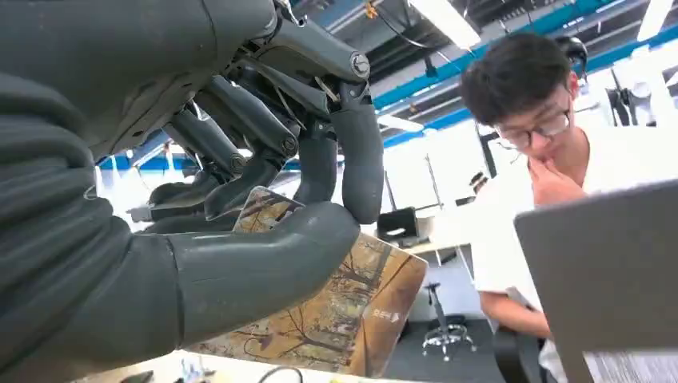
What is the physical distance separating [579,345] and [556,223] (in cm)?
7.9

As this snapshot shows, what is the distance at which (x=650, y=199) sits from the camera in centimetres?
17.7

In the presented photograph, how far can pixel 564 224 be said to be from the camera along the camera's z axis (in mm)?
197

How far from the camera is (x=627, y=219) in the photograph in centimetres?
18.3

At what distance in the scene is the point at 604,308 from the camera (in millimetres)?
197

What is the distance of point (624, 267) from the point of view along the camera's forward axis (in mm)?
188

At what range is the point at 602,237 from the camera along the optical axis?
19.0cm

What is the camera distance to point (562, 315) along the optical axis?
0.686ft

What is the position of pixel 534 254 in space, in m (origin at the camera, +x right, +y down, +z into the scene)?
(0.114, 0.035, 0.209)

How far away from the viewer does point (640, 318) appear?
0.19 m

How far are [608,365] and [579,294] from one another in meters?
0.05

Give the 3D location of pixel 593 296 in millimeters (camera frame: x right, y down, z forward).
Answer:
(143, 58, 198)

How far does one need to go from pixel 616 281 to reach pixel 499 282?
688 mm

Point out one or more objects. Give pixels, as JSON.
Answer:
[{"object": "card", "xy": [344, 316]}]

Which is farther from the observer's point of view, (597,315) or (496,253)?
(496,253)

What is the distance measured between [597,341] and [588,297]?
0.03 m
